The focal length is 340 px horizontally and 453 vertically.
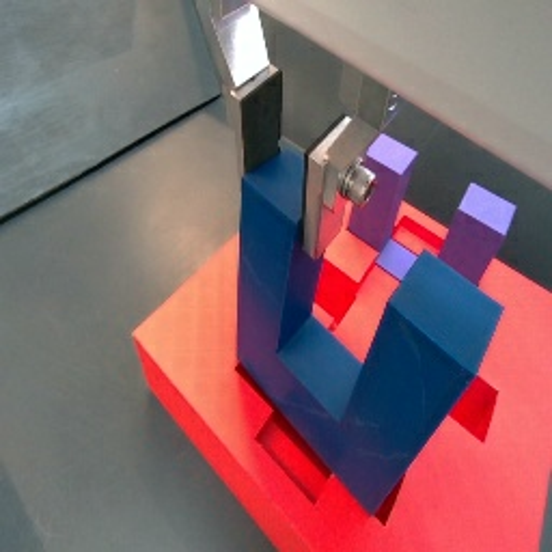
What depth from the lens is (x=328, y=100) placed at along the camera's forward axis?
40.5 centimetres

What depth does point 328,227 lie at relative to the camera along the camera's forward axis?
0.131 meters

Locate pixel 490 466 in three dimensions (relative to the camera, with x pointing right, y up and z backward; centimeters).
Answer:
(12.3, -8.0, -18.6)

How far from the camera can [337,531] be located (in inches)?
6.49

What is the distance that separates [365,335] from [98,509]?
0.196 metres

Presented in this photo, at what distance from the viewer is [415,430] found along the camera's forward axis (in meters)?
0.123

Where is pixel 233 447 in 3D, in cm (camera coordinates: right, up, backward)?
(-2.0, -7.1, -18.3)

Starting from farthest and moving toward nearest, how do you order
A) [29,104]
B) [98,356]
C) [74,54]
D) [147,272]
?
[74,54], [29,104], [147,272], [98,356]

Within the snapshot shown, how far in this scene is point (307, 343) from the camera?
0.183 metres

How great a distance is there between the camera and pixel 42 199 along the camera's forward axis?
357 millimetres

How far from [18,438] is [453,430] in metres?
0.284

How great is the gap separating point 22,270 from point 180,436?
19.8cm

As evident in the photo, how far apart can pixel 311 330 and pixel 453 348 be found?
9.0cm

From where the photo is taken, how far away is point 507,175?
31.5cm

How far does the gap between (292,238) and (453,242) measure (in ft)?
0.495

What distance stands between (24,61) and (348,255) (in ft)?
1.218

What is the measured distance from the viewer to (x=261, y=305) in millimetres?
167

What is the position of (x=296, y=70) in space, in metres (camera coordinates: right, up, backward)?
(0.033, 0.194, -0.421)

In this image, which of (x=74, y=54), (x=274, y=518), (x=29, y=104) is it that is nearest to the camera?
(x=274, y=518)

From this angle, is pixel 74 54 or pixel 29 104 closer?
pixel 29 104

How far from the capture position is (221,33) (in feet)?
0.386

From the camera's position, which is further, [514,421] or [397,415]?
[514,421]

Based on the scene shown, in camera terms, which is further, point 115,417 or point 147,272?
point 147,272
